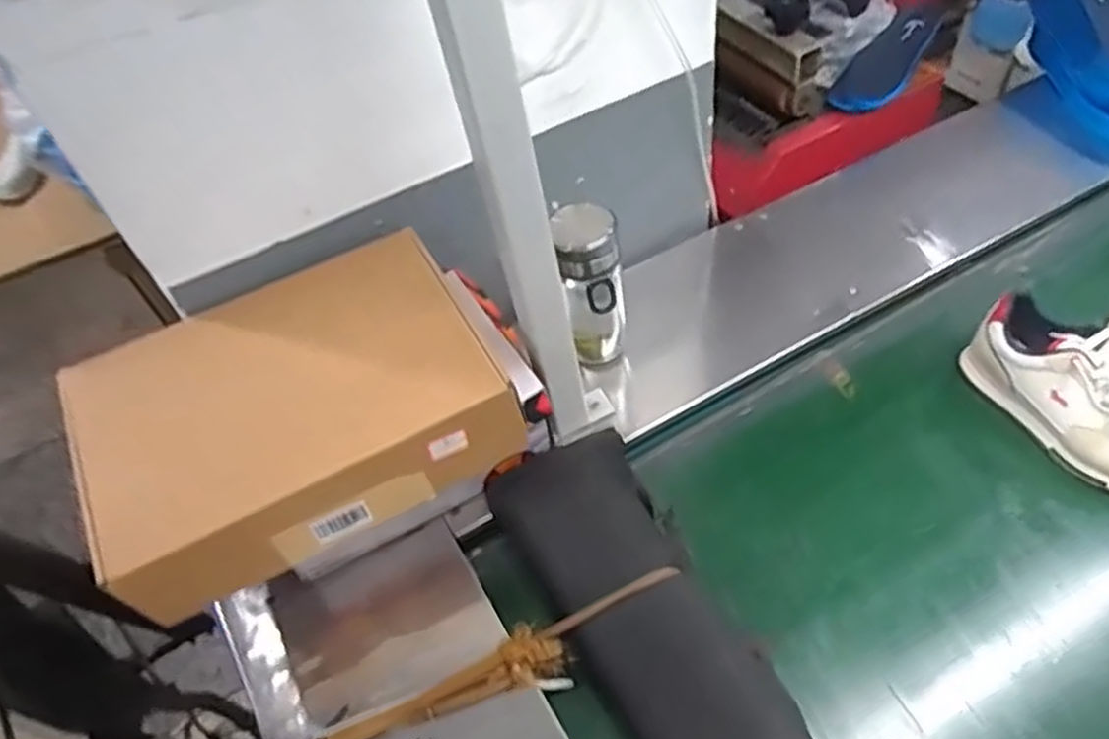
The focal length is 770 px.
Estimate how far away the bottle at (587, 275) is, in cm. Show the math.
Edge pixels: (577, 202), (608, 364)
True span ≈ 19.0 cm
Span in the image = √((608 − 577)² + (364 − 202)²) = 165 px
Depth = focal length × true span / span in the image = 770 × 19.0 / 165 = 88.7 cm
